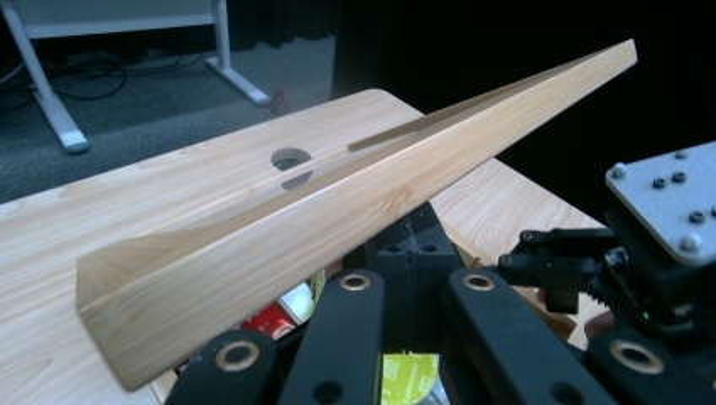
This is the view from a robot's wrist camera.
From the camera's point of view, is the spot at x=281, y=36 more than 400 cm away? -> No
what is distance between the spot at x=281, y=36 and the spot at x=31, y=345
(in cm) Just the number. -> 233.2
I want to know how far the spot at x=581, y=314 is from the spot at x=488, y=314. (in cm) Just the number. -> 36.4
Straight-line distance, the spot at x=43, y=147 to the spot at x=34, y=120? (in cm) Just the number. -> 19.1
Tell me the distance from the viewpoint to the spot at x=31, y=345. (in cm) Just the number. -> 25.3
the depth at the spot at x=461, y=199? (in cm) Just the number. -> 45.2
